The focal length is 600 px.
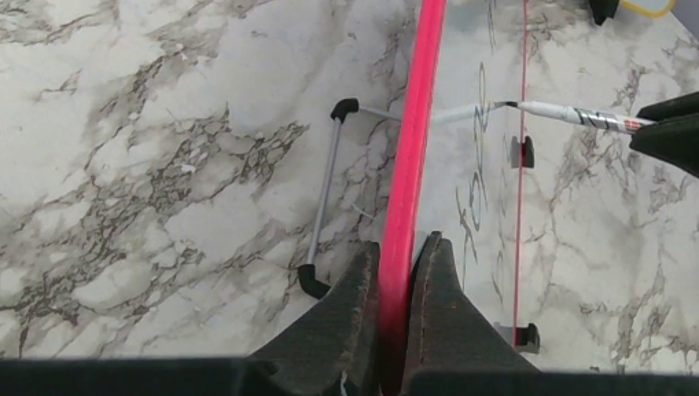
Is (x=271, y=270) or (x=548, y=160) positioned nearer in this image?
(x=271, y=270)

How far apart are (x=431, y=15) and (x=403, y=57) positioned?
359mm

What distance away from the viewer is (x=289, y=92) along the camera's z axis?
0.44 m

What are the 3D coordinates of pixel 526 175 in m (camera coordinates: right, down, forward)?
(0.153, -0.020, 0.498)

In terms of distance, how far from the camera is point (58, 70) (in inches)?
15.19

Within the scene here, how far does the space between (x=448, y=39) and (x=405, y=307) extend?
9.4cm

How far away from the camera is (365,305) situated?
0.341 ft

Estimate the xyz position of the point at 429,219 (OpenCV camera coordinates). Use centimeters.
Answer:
(2.0, 0.5, 14.3)

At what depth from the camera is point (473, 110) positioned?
20.8 centimetres

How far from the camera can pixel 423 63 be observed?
0.14 metres

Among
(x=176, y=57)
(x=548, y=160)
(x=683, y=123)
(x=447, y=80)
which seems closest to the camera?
(x=447, y=80)

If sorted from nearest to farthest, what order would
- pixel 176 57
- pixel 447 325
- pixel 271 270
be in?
pixel 447 325, pixel 271 270, pixel 176 57

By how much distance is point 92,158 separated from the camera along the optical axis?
1.214ft

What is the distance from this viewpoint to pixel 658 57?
2.192 feet

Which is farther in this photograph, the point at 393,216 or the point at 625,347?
the point at 625,347

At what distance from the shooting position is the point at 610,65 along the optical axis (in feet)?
2.04

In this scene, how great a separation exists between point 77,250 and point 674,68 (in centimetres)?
65.8

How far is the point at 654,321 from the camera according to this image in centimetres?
48.6

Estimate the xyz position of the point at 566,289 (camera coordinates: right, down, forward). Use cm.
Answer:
(17.5, 7.4, 46.4)

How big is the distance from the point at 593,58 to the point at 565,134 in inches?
5.13

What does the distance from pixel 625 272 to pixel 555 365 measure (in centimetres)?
12.5

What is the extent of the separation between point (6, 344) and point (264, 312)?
0.13m

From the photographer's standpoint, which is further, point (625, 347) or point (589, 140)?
point (589, 140)
